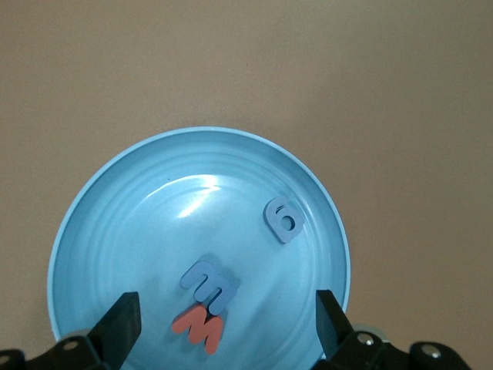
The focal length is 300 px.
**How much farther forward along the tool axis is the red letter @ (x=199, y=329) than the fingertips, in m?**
0.037 m

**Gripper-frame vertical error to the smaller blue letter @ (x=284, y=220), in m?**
0.026 m up

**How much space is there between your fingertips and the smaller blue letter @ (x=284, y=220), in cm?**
8.5 cm

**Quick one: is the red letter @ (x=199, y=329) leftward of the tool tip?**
yes

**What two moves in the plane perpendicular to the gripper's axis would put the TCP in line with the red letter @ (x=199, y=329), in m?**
0.023 m left / 0.044 m down

